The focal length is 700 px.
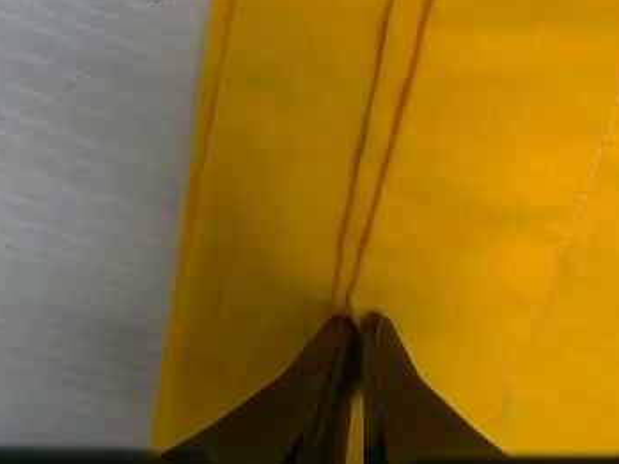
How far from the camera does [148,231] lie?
13.7 cm

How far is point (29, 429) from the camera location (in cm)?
15.2

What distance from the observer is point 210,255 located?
138 mm

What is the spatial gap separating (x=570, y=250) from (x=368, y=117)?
5.2 centimetres

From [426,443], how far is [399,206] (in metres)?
0.064

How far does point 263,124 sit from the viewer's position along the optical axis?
0.128m

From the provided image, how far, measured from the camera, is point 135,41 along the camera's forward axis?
0.405 ft

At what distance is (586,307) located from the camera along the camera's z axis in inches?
5.75

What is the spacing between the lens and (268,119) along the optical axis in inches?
5.05

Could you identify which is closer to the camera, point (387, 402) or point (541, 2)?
point (387, 402)

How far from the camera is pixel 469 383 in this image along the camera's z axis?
152mm

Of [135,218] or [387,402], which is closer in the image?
[387,402]

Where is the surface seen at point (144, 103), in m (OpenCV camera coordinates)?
(-0.029, -0.023, 0.128)

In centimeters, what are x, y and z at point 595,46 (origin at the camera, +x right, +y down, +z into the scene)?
(5.3, -3.5, 12.6)

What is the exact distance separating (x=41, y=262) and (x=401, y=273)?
0.069 m

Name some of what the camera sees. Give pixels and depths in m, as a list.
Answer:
- yellow cloth [566, 89]: 0.129 m

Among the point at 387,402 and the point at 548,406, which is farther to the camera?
the point at 548,406
